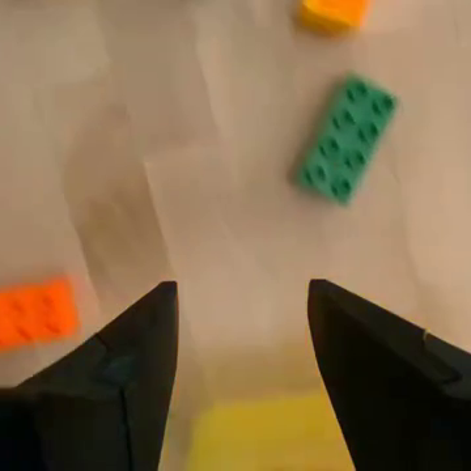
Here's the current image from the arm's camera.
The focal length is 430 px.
Operator: Robot gripper fingers open to 0.06 metres: is the green brick at pixel 346,139 narrow enough to fit between them?
Robot: Yes
Operator: Should the green brick at pixel 346,139 go down or up in the frame in order to reach the orange brick at pixel 13,315?
Robot: down
Operator: which direction does the green brick at pixel 346,139 need to be dragged to reach the orange brick at pixel 13,315, right or left?
Robot: left
